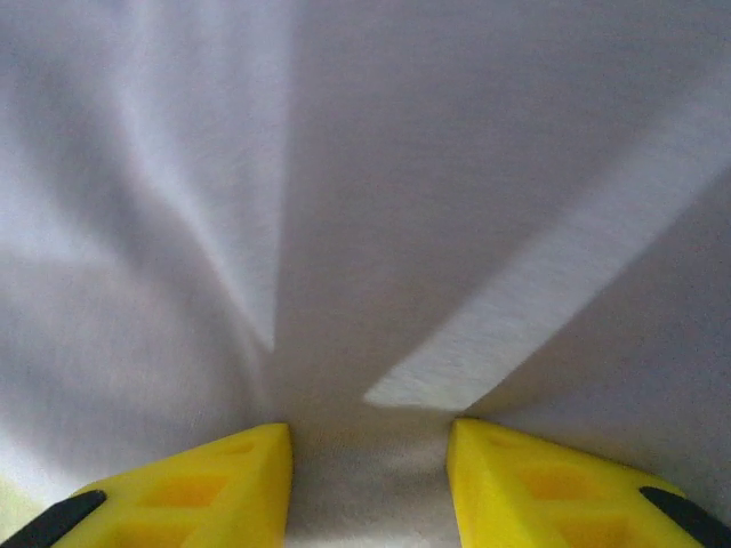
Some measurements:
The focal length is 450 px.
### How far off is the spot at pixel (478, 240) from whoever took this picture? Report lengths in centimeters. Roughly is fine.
About 9 cm.

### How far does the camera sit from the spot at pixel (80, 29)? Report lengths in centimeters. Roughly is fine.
About 10 cm.

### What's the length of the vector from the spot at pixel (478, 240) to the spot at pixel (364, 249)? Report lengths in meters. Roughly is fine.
About 0.02 m.

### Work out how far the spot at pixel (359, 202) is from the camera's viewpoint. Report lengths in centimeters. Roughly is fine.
About 9 cm.

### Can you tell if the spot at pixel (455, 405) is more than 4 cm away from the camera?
Yes.

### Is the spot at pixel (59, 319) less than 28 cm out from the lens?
Yes.

